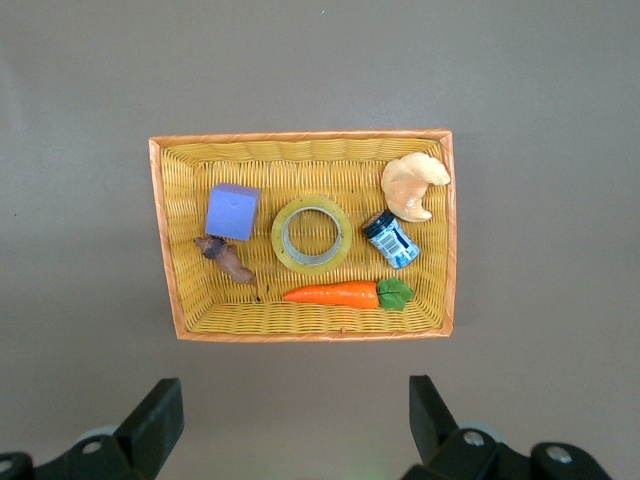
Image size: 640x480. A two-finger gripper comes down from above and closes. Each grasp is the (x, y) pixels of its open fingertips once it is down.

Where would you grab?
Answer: [[195, 235], [258, 241]]

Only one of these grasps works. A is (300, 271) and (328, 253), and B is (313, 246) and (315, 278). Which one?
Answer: B

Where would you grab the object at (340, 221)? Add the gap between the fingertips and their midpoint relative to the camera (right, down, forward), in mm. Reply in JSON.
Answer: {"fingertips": [[268, 220], [296, 228]], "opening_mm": 42, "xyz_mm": [-57, -24, 562]}

